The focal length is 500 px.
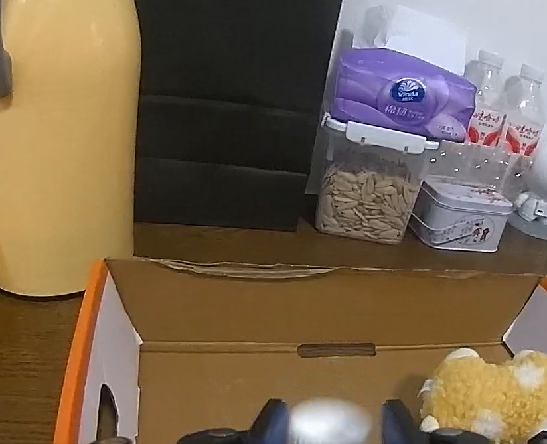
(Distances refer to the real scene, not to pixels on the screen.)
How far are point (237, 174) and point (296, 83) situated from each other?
0.106 m

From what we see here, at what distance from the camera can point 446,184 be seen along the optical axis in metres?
0.550

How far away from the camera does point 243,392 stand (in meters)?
0.295

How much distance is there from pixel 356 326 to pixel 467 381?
0.101 m

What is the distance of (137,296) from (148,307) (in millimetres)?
11

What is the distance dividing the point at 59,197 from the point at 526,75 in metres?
0.557

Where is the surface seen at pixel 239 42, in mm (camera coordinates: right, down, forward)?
(-35, -167, 440)

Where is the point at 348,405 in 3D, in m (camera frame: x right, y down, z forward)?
(0.046, 0.116, 0.295)

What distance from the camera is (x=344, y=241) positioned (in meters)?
0.514

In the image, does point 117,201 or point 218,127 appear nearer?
point 117,201

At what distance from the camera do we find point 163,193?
487 millimetres

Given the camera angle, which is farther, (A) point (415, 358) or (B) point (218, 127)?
(B) point (218, 127)

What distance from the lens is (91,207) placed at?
35.0 cm

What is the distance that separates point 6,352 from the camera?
29.4 centimetres

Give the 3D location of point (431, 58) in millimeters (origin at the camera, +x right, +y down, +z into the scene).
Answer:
(160, -176, 482)

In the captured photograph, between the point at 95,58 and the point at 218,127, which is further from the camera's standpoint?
the point at 218,127

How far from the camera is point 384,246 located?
52.0cm

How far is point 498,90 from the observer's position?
0.575 metres

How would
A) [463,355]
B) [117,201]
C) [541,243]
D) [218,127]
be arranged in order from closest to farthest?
1. [463,355]
2. [117,201]
3. [218,127]
4. [541,243]

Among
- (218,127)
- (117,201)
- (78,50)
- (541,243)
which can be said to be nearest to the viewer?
(78,50)

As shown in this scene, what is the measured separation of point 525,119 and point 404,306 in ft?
1.262

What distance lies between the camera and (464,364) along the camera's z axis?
261mm

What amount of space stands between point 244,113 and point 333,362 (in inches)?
9.92
